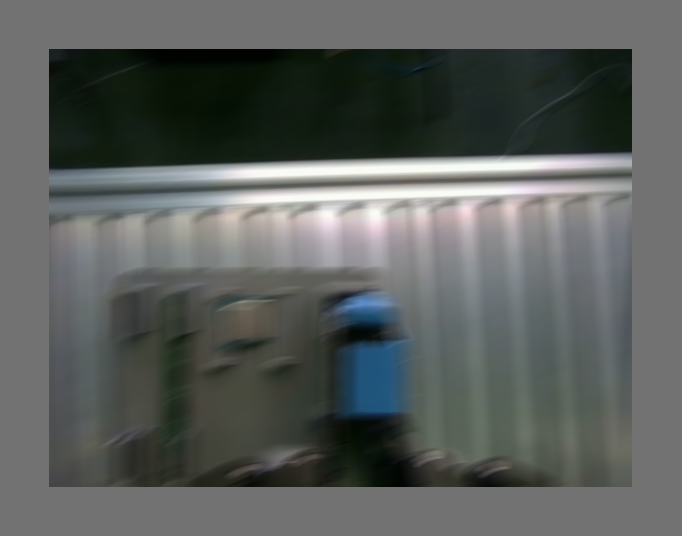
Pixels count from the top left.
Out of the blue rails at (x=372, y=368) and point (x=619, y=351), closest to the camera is the blue rails at (x=372, y=368).
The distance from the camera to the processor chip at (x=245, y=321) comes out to 275 mm.
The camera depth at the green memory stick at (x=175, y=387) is 263 mm.
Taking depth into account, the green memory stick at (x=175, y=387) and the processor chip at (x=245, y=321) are 69 mm apart.
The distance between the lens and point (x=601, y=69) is 1184 mm.
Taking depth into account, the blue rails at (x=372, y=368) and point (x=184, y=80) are 1266 mm apart.
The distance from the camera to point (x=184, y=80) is 1106 mm.
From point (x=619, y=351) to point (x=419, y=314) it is 180 mm.
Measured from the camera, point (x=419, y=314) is 301 mm away.
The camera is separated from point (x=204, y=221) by 296 mm.
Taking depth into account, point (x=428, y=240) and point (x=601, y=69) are 1347 mm apart.
